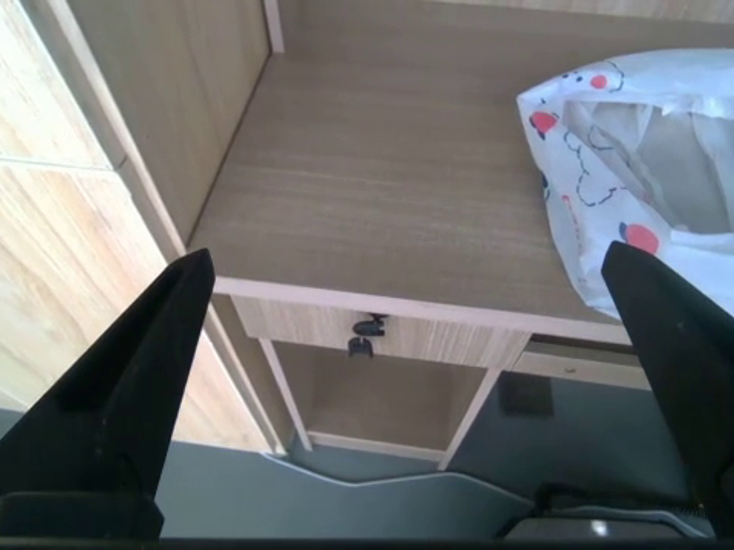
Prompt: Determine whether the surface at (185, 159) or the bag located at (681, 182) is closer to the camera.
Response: The surface at (185, 159).

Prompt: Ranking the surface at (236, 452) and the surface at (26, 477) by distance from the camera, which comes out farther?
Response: The surface at (236, 452).

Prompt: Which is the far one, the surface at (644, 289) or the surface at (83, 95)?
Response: The surface at (83, 95).

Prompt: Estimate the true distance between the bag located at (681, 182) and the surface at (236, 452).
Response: About 35.7 in.

